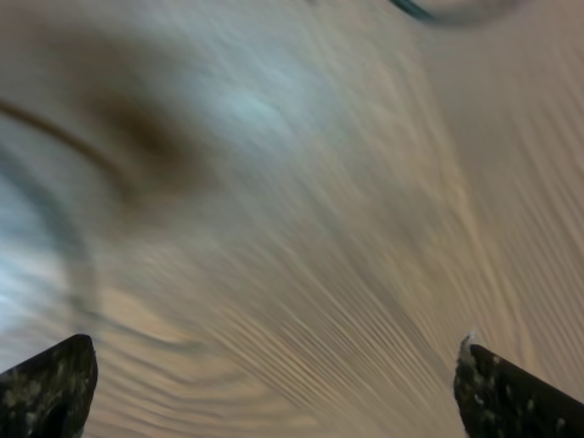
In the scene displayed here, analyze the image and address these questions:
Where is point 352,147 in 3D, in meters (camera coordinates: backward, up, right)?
(-0.180, 0.032, 0.027)

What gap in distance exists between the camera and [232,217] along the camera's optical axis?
171mm

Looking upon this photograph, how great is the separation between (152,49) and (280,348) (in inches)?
6.33

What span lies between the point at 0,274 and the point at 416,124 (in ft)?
0.61

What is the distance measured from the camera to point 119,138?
138 millimetres

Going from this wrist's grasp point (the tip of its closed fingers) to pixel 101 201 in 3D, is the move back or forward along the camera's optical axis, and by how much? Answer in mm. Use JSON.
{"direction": "forward", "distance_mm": 50}

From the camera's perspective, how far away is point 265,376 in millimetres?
223

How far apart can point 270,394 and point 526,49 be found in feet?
0.76

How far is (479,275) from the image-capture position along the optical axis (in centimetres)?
26.4

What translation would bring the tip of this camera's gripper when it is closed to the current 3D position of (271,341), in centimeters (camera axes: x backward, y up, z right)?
(-11.8, -3.2, -0.7)

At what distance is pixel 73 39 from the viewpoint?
12.1 cm

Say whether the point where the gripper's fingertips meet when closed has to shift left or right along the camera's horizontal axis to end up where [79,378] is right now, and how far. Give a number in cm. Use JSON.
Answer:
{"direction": "left", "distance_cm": 4.4}

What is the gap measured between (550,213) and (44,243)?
0.29 m

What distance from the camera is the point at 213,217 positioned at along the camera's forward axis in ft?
0.55

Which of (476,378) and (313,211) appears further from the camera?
(313,211)

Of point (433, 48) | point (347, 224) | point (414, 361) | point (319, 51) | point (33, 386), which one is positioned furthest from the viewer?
point (414, 361)

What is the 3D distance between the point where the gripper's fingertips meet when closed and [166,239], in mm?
87

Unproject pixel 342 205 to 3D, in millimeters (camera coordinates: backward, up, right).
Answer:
(-192, 7, 24)

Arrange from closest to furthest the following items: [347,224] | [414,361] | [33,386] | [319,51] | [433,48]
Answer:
[33,386]
[319,51]
[433,48]
[347,224]
[414,361]

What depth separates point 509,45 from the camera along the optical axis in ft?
0.63

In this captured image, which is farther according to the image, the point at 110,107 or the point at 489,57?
the point at 489,57

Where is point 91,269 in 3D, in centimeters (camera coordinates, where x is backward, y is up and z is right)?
(-15.5, -2.0, -8.0)

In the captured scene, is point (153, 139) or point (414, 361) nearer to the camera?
point (153, 139)

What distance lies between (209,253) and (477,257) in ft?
0.57

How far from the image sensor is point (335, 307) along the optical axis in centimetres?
22.1

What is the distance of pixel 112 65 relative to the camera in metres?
0.13

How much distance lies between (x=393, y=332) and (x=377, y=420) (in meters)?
0.09
